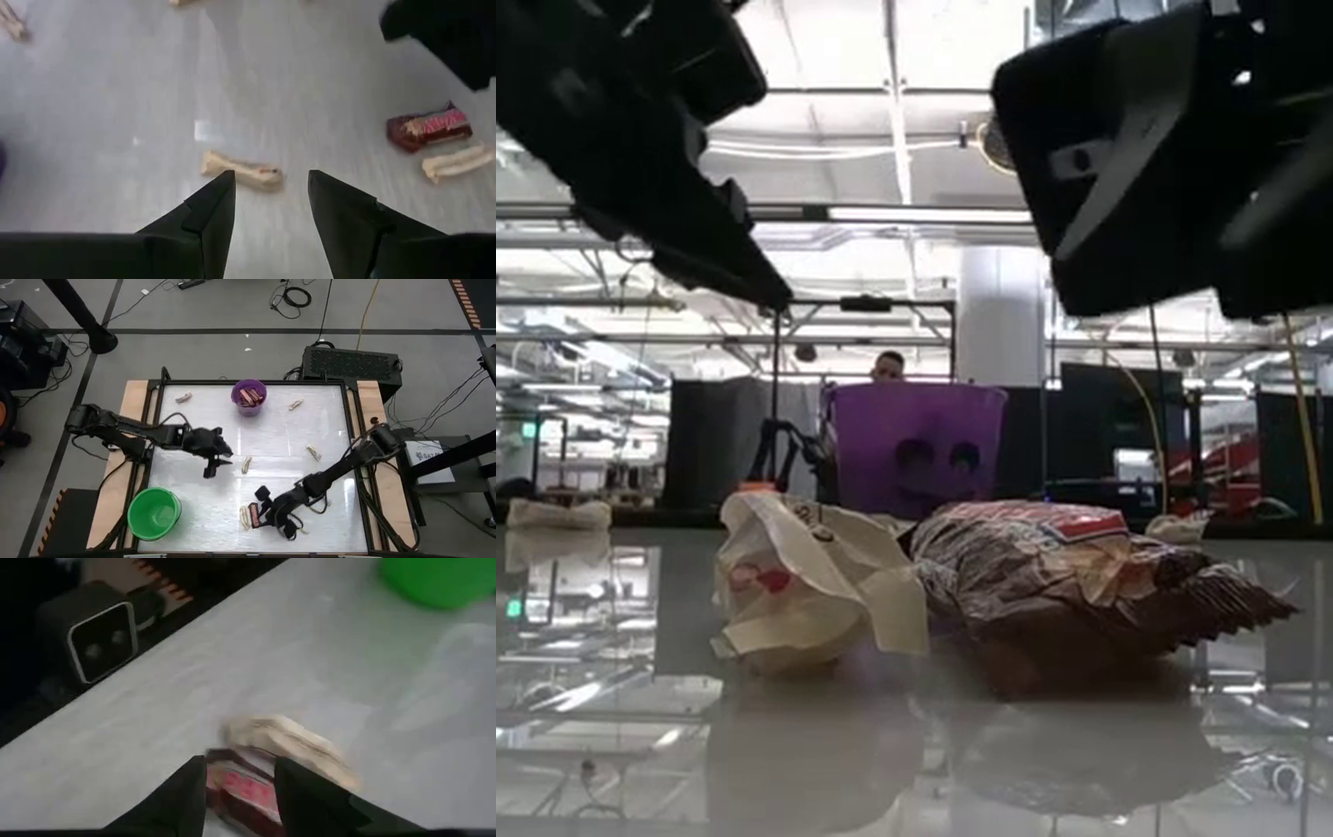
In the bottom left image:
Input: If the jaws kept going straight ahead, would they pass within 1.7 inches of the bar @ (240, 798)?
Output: yes
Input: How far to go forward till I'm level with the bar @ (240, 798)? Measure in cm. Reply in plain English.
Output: Counting only the direction the gripper points, the bar @ (240, 798) is ahead of the jaw tips by 2.1 centimeters.
